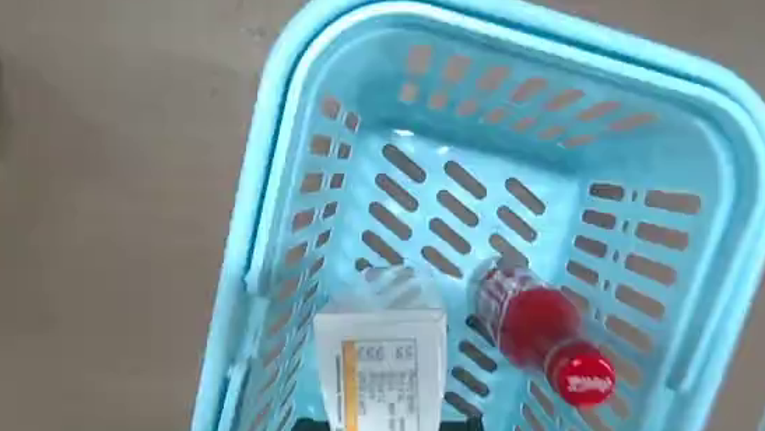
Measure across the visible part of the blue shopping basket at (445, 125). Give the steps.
Physical span: about 23.1 cm
Edges: (235, 209), (744, 316)
Apparent span = sqrt((744 - 235)^2 + (316 - 209)^2) = 520 px
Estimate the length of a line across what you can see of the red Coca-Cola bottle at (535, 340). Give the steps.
Physical span: about 4.5 cm
Edges: (514, 362), (572, 304)
Apparent span = sqrt((572 - 514)^2 + (362 - 304)^2) = 82 px
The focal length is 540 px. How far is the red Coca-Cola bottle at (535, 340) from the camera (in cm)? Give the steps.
Depth = focal length * physical span / apparent span = 540 * 4.5 / 82 = 29.6 cm
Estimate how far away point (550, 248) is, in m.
0.417
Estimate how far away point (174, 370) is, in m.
0.420
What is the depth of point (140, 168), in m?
0.388
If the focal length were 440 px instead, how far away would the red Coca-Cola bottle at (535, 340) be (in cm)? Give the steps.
Depth = focal length * physical span / apparent span = 440 * 4.5 / 82 = 24.1 cm
